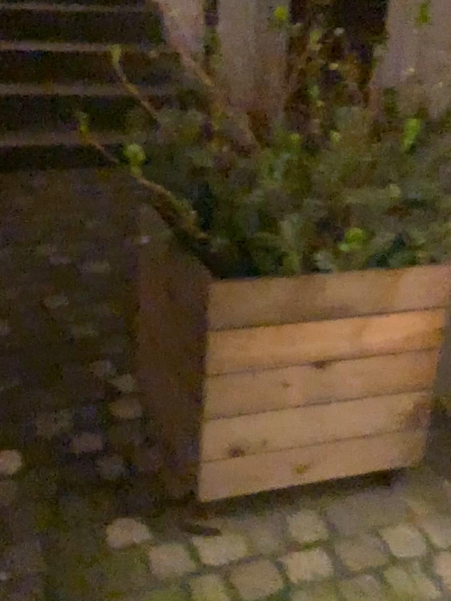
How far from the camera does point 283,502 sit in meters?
1.80

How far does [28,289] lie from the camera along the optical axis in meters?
2.65

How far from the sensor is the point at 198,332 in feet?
5.18

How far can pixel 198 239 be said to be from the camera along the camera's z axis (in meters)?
1.73

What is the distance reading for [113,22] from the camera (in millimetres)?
4504

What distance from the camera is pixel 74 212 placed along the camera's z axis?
3.23m

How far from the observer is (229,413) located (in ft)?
5.29

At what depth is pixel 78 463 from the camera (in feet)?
6.25

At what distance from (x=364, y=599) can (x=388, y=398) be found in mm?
401

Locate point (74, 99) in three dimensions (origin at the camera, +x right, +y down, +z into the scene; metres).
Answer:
(-0.73, -0.97, 4.02)

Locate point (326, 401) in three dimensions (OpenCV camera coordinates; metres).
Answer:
(0.20, 0.20, 1.68)

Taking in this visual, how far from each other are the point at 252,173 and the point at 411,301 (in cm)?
41

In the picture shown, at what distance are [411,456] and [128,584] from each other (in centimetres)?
67

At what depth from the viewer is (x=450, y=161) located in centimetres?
173

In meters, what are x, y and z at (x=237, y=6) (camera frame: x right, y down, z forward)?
(0.05, -1.15, 3.25)

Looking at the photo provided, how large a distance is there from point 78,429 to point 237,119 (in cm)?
85

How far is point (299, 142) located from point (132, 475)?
2.72 ft
